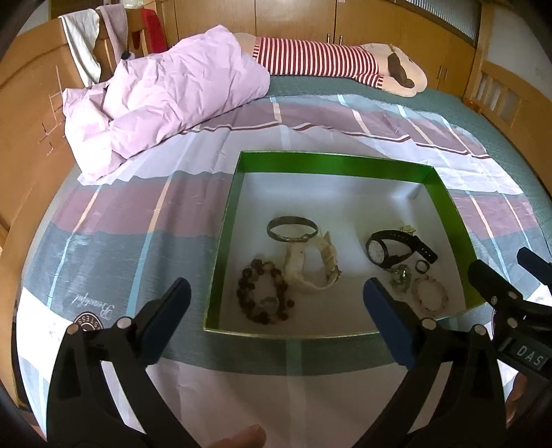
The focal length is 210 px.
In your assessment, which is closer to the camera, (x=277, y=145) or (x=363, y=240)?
(x=363, y=240)

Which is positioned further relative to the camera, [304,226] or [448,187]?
[448,187]

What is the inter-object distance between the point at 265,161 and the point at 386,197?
0.190 metres

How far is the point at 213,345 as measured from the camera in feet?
0.601

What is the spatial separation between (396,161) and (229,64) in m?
0.454

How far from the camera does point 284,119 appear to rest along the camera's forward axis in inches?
17.76

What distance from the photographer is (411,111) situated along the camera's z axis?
1.667 ft

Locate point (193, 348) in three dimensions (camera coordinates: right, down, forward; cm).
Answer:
(-8.7, 13.6, 17.9)

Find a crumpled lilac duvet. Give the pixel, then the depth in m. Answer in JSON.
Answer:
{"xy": [166, 97], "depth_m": 0.356}

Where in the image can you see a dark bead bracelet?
[264, 296]

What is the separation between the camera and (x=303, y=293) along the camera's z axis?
0.218 m

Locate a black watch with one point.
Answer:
[393, 250]

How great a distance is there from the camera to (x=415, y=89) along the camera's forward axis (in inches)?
24.52

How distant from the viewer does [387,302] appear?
81mm

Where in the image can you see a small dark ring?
(422,266)

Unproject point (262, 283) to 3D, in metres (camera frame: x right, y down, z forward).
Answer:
(-0.015, 0.071, 0.224)

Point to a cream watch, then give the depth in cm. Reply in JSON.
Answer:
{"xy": [312, 269], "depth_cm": 23.2}

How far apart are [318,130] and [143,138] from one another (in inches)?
14.52

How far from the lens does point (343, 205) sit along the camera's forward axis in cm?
29.2

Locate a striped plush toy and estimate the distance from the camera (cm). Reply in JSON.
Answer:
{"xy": [331, 62], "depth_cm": 66.3}

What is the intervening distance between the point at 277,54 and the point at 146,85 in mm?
533

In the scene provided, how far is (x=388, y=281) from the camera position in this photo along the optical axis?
0.222m

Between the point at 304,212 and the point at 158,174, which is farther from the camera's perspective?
the point at 158,174
